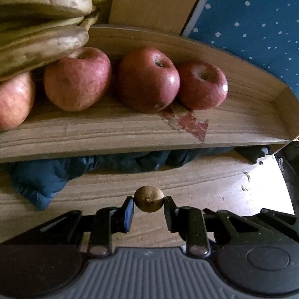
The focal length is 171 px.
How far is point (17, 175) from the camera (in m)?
0.149
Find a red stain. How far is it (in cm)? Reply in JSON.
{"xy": [193, 124], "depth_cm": 19.9}
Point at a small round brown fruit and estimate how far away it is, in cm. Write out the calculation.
Location: (148, 199)
Edge pixels: (134, 195), (162, 202)
Size in the image = sqrt((162 - 134)^2 + (202 - 195)^2) = 29 px
Real size: about 2.5 cm
Depth = focal length * real size / size in the image = 171 * 2.5 / 29 = 14.7 cm
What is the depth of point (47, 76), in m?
0.116
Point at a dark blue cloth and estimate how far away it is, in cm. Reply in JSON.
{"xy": [46, 177], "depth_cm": 15.8}
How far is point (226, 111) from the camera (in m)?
0.232
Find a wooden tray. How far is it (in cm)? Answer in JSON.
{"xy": [124, 131], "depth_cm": 16.6}
